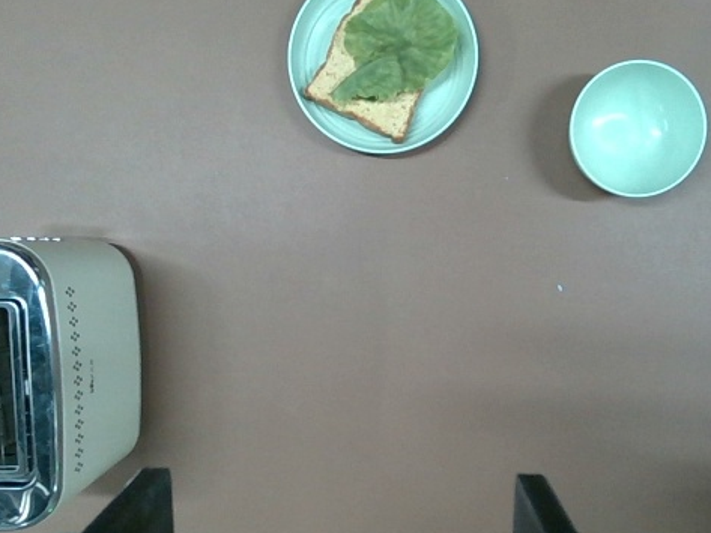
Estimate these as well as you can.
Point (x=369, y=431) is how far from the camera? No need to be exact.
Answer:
65 centimetres
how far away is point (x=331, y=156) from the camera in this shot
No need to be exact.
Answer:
65 centimetres
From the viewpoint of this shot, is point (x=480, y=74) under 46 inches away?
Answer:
yes
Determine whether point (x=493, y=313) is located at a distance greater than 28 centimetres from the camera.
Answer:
yes
